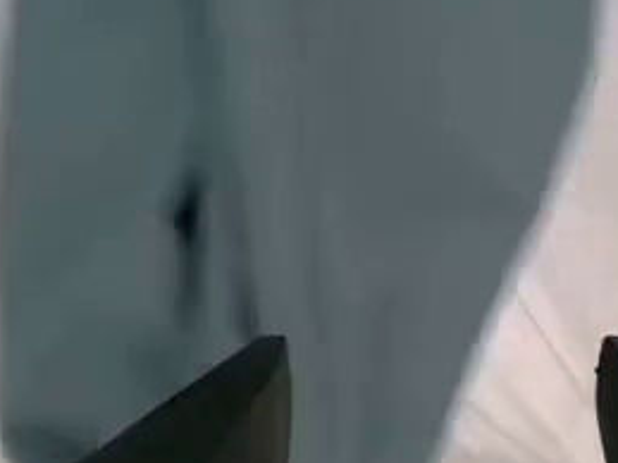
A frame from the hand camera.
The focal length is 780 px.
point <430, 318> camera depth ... 24.0 cm
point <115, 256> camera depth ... 19.7 cm
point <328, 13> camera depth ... 19.7 cm
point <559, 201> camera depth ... 25.0 cm
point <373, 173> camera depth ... 21.7 cm
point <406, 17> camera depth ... 20.8 cm
